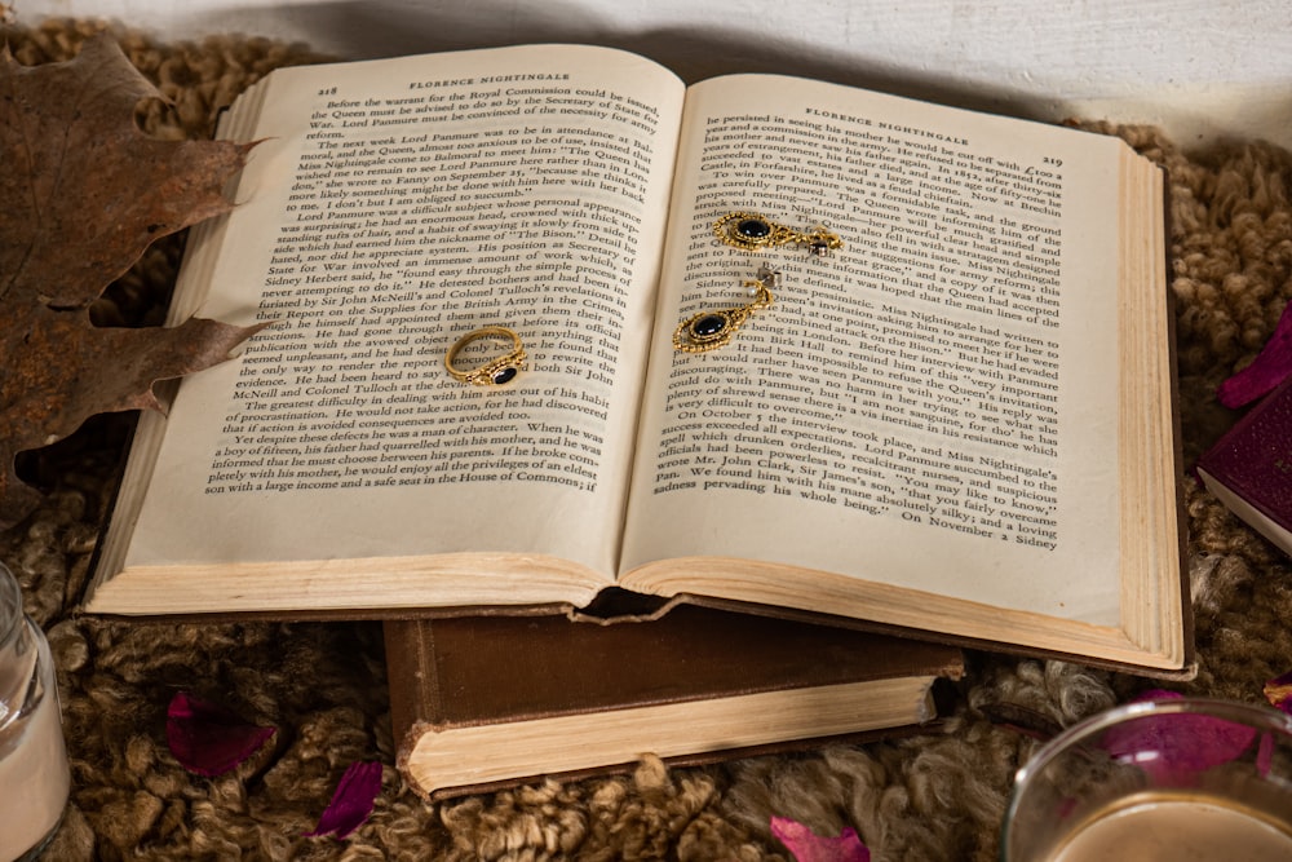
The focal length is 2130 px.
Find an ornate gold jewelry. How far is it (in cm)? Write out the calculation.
Pixel: (771, 234)
Edges: (713, 226), (843, 244)
Size in the image = √((843 - 713)² + (244 - 226)²) = 131 px
Physical size ≈ 3.4 cm
Distance from the camera = focal length · physical size / size in the image = 2130 · 3.4 / 131 = 55.3 cm
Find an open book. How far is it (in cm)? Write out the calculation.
Pixel: (637, 441)
Edges: (172, 309), (1172, 379)
Size in the image = √((1172 - 172)² + (379 - 309)²) = 1002 px
Physical size ≈ 25.3 cm
Distance from the camera = focal length · physical size / size in the image = 2130 · 25.3 / 1002 = 53.8 cm
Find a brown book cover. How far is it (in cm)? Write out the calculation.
Pixel: (641, 694)
Edges: (393, 706), (963, 671)
Size in the image = √((963 - 393)² + (706 - 671)²) = 571 px
Physical size ≈ 13.9 cm
Distance from the camera = focal length · physical size / size in the image = 2130 · 13.9 / 571 = 51.9 cm
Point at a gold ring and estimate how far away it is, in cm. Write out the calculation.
Pixel: (492, 366)
Edges: (445, 365), (523, 353)
Size in the image = √((523 - 445)² + (365 - 353)²) = 79 px
Physical size ≈ 2.0 cm
Distance from the camera = focal length · physical size / size in the image = 2130 · 2.0 / 79 = 53.9 cm
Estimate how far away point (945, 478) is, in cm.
51.9
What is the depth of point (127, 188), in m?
0.579
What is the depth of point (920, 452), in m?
0.523
